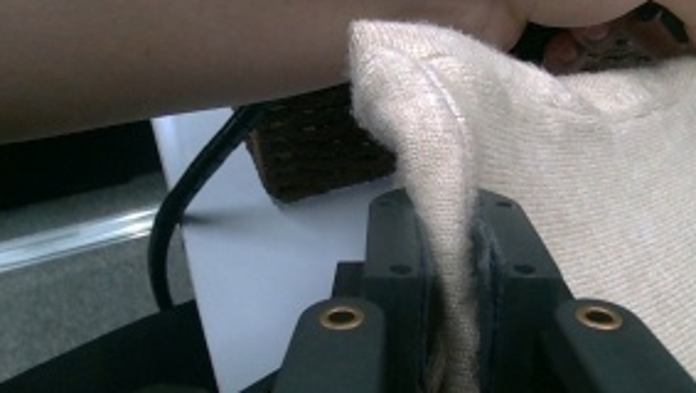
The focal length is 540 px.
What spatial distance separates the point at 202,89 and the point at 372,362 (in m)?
0.12

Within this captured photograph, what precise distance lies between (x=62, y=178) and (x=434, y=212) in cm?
145.8

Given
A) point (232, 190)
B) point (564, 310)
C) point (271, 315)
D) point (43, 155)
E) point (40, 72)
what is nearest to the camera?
point (564, 310)

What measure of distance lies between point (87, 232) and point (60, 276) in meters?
0.13

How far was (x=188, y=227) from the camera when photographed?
0.937 feet

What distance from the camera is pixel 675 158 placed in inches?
7.54

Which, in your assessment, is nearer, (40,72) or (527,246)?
(527,246)

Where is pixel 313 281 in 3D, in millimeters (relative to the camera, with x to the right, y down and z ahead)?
(-15, 40, 252)

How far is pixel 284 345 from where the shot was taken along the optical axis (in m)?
0.23

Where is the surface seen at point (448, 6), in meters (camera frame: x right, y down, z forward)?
(0.032, -0.060, 0.168)

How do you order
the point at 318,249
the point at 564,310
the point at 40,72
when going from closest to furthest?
the point at 564,310, the point at 40,72, the point at 318,249

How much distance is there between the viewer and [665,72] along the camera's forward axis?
20.5 cm

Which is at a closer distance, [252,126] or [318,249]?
[252,126]

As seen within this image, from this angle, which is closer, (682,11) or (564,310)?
(564,310)

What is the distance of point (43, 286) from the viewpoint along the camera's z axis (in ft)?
3.86

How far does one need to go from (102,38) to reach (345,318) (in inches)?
4.04

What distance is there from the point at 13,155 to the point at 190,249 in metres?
1.25

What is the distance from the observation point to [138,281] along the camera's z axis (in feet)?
3.85

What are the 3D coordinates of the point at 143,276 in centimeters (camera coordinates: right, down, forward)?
(-43.2, 17.2, 118.0)

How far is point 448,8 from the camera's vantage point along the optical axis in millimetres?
169

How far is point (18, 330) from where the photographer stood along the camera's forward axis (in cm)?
109.2

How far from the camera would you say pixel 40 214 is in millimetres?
1344

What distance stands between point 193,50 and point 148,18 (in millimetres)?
13
